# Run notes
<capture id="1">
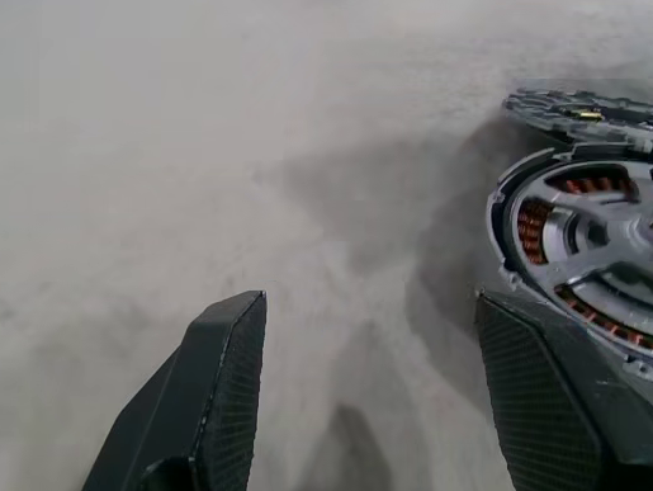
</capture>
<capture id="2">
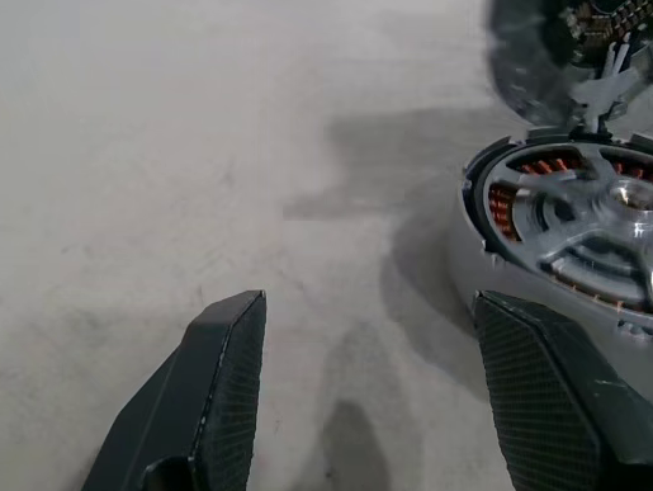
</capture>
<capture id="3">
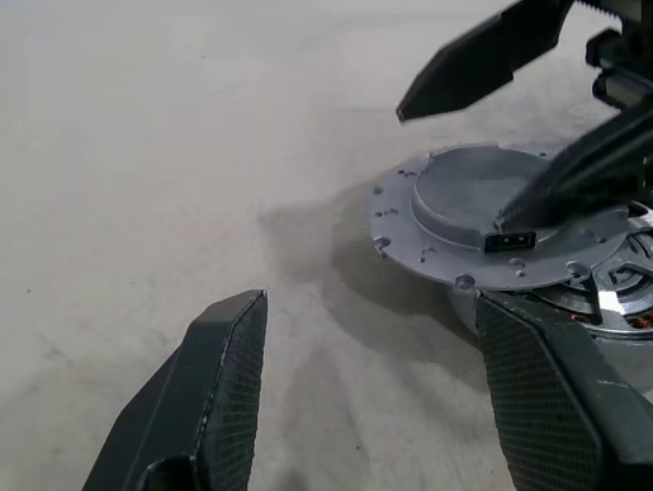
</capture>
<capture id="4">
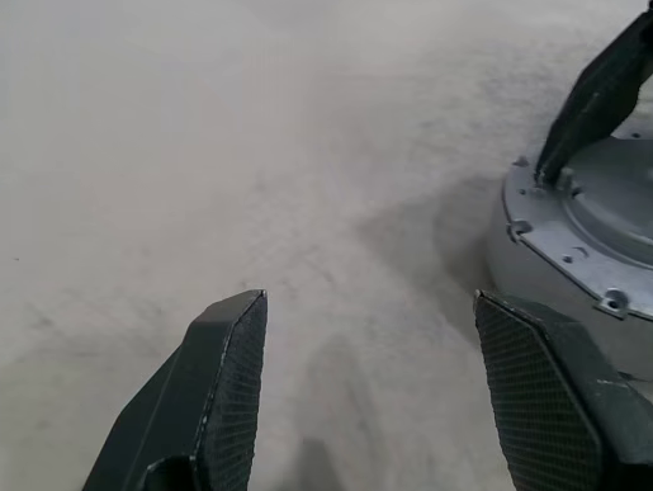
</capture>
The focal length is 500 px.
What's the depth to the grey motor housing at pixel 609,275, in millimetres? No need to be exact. 149 mm
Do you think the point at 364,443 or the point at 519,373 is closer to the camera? the point at 519,373
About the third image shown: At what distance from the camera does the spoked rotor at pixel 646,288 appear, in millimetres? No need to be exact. 151 mm
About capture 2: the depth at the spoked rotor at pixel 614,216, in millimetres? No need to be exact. 134 mm
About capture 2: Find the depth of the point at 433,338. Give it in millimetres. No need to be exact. 142 mm
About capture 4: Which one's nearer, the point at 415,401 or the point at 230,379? the point at 230,379
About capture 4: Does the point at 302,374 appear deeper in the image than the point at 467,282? no
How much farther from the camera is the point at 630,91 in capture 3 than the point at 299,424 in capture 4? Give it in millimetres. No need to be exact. 28 mm
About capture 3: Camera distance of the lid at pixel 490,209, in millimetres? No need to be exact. 163 mm
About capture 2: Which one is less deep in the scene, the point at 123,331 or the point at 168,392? the point at 168,392
